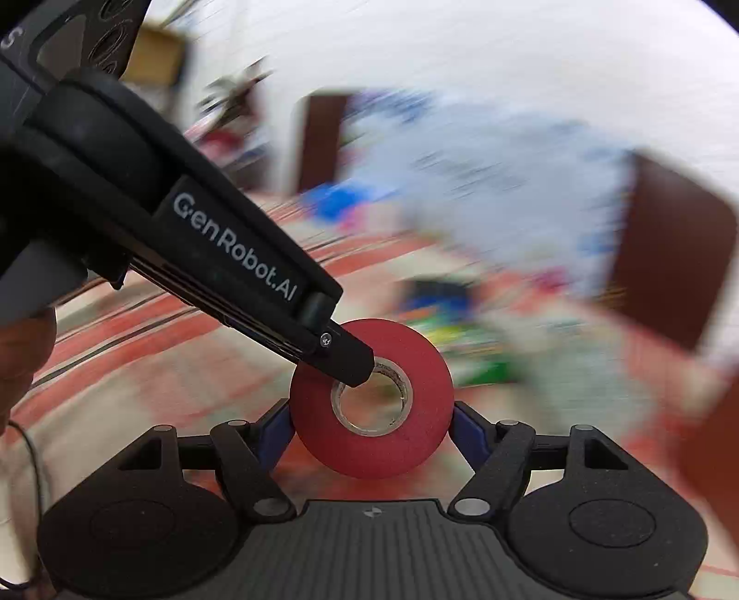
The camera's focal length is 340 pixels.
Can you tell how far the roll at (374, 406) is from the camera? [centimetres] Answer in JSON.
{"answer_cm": 21.8}
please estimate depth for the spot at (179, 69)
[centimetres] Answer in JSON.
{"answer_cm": 98.5}
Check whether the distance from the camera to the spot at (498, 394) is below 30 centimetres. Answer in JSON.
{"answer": true}
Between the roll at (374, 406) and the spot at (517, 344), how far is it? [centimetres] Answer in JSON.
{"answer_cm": 16.8}
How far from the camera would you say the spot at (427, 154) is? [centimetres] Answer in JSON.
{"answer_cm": 53.3}
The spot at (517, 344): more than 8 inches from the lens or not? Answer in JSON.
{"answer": true}
